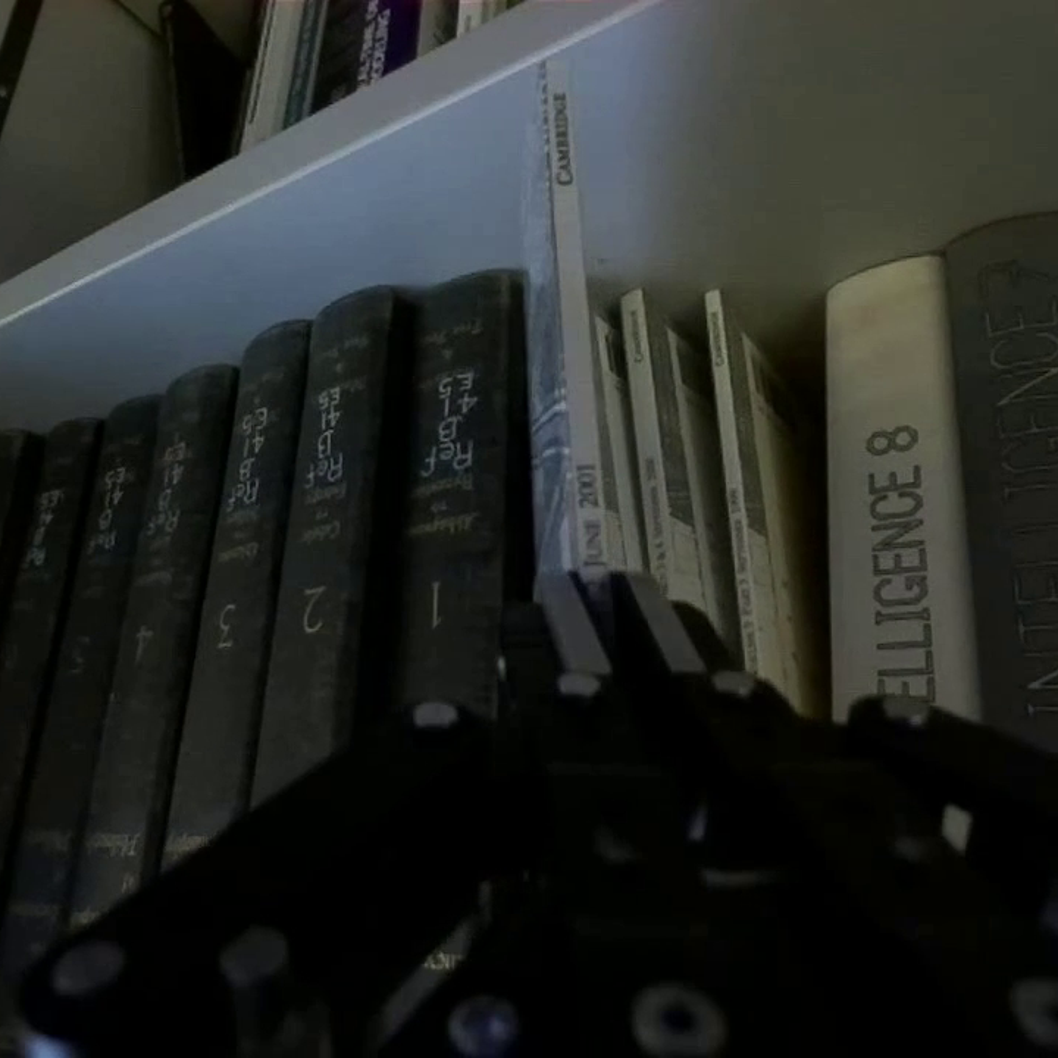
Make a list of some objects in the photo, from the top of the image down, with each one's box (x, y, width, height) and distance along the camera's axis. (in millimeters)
1. white book: [238, 0, 63, 151]; 634 mm
2. black hardcover book: [159, 0, 86, 181]; 719 mm
3. white book: [826, 256, 154, 464]; 300 mm
4. black hardcover book: [394, 272, 139, 445]; 327 mm
5. black hardcover book: [251, 288, 162, 516]; 335 mm
6. white book: [620, 289, 99, 336]; 327 mm
7. white book: [705, 291, 124, 425]; 361 mm
8. black hardcover book: [163, 320, 147, 547]; 355 mm
9. black hardcover book: [69, 366, 168, 558]; 378 mm

